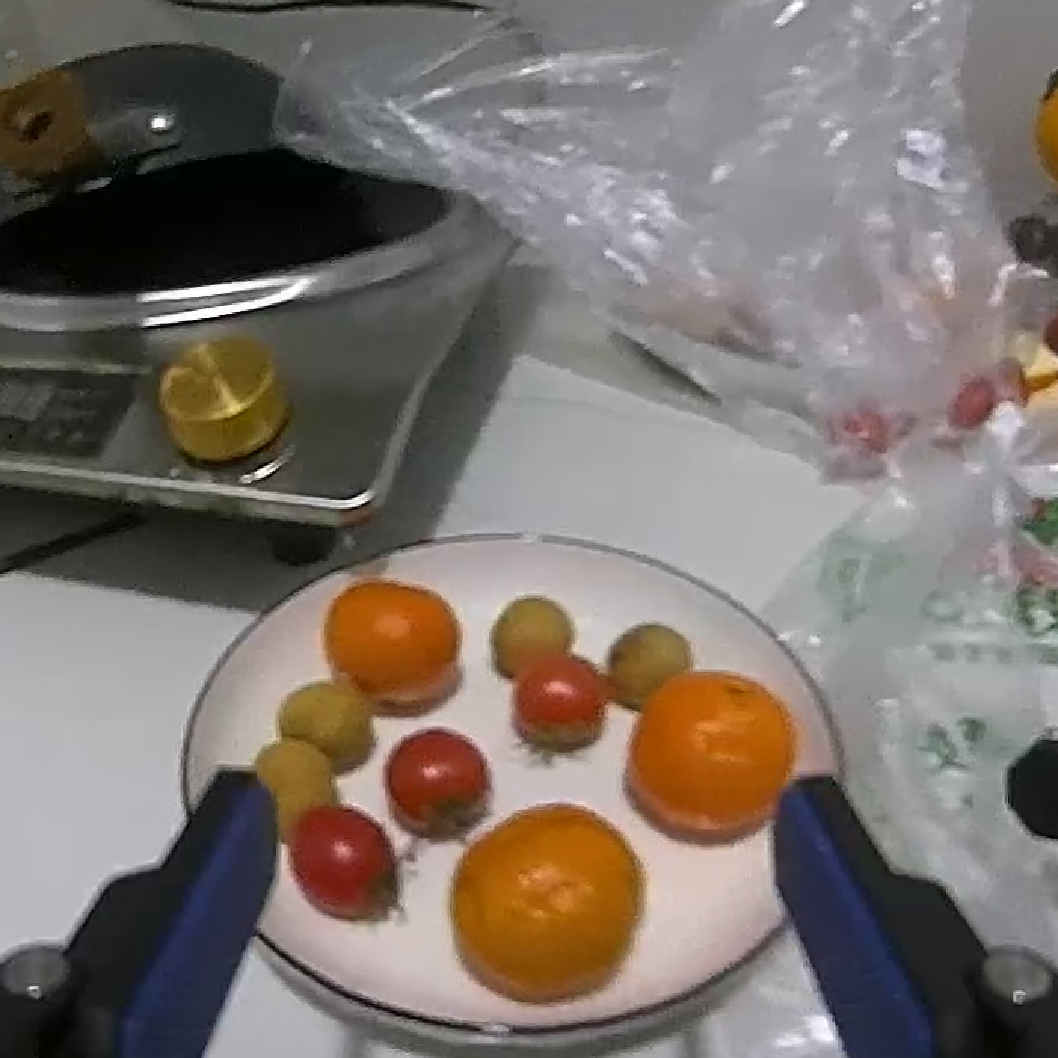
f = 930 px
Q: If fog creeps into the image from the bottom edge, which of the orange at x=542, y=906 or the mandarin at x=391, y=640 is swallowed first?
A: the orange
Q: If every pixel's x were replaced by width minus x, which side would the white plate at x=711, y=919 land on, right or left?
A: left
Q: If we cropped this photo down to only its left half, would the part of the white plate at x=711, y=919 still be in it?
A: no
